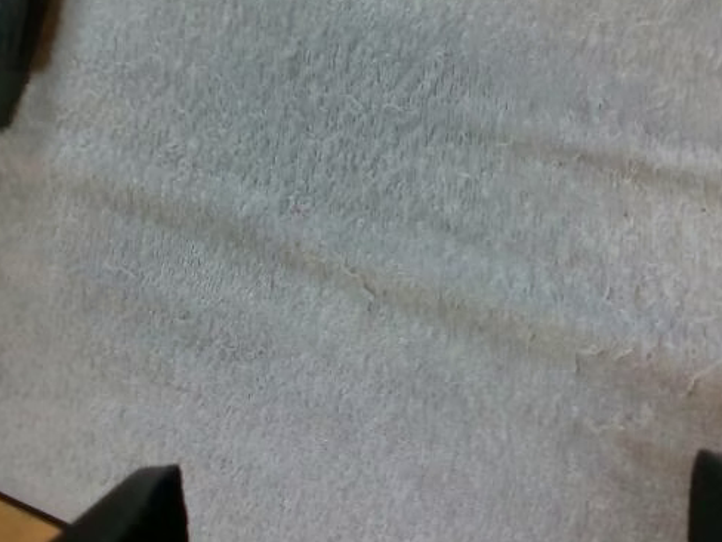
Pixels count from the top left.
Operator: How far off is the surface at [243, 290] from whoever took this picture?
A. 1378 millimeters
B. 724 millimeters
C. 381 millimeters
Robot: C
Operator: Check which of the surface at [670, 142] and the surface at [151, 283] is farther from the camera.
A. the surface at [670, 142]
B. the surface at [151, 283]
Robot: B
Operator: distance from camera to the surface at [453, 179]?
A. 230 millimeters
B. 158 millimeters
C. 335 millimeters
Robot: C
